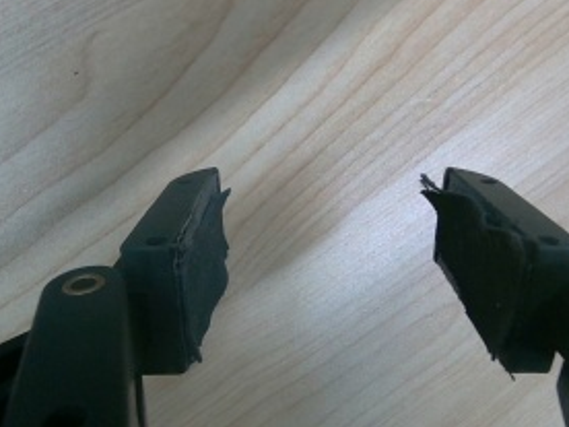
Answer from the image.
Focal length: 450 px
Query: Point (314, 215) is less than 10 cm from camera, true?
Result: No.
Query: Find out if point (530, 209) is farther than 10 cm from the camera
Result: No.
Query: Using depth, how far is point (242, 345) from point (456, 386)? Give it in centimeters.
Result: Around 7.5 cm.
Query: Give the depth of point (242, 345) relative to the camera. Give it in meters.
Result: Around 0.138 m.
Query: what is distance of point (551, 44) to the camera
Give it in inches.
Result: Around 6.0 in.
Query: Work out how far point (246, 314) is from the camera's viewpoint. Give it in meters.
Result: Around 0.138 m.
